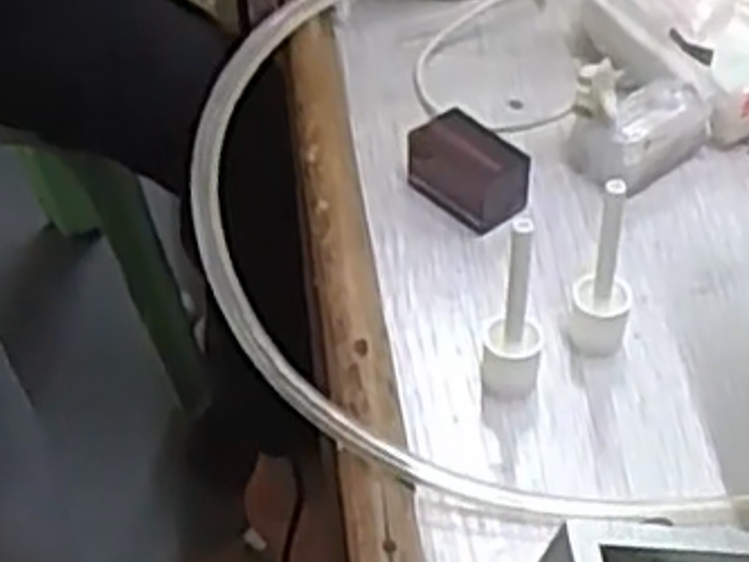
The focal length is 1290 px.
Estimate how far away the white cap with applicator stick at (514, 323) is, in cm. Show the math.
Edge pixels: (531, 219), (498, 401)
True size ≈ 5.5 cm
Apparent size = √((531 − 498)² + (401 − 219)²) = 185 px
Depth = focal length × true size ÷ apparent size = 1290 × 5.5 ÷ 185 = 38.4 cm
